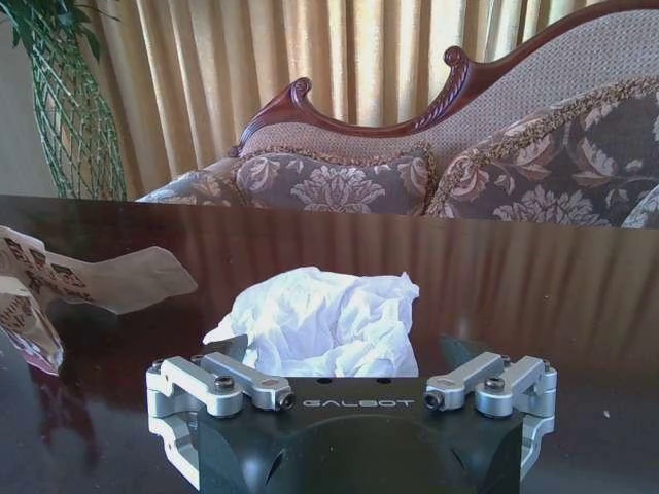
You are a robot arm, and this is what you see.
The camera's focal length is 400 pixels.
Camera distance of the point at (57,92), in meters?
1.63

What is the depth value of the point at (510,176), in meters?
1.19

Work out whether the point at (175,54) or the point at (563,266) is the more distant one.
point at (175,54)

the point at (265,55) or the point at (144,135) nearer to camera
point at (265,55)

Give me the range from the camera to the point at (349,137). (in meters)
1.54

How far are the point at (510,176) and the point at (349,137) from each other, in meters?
0.61

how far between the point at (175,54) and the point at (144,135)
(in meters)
0.52

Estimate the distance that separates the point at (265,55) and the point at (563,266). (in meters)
2.10

